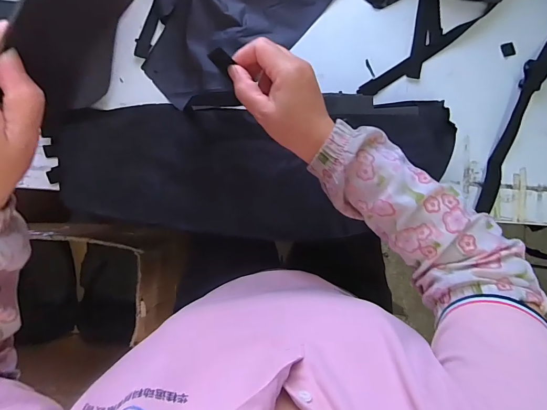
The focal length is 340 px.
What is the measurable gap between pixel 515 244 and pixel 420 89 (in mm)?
294

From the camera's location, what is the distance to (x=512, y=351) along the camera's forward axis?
25.6cm

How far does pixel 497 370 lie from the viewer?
25.3cm

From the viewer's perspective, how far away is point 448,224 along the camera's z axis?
32.2 centimetres

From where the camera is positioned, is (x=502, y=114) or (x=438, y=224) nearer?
(x=438, y=224)

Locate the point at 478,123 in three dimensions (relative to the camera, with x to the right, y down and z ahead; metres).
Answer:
(0.315, -0.125, 0.521)

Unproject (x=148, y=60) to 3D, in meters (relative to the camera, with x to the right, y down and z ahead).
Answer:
(-0.200, -0.231, 0.540)

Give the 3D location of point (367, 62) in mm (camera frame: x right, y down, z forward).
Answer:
(147, -224, 529)

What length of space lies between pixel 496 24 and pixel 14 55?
2.024 ft

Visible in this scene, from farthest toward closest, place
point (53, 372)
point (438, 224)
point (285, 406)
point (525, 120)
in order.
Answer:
point (53, 372) > point (525, 120) > point (438, 224) > point (285, 406)

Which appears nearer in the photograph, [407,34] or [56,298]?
[407,34]

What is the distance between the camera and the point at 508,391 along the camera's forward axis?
246 mm

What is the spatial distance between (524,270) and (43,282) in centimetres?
126.3

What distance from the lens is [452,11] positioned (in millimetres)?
523

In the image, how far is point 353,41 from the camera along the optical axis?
52.8 centimetres

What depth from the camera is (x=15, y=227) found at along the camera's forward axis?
27.7 centimetres

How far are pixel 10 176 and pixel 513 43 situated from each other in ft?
2.180

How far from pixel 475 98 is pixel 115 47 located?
0.564 metres

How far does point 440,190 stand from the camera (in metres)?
0.333

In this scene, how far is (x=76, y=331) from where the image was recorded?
3.960ft

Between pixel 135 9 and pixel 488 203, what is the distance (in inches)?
24.35

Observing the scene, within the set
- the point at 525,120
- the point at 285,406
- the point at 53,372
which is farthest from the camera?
the point at 53,372

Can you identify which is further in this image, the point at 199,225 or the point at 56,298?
the point at 56,298
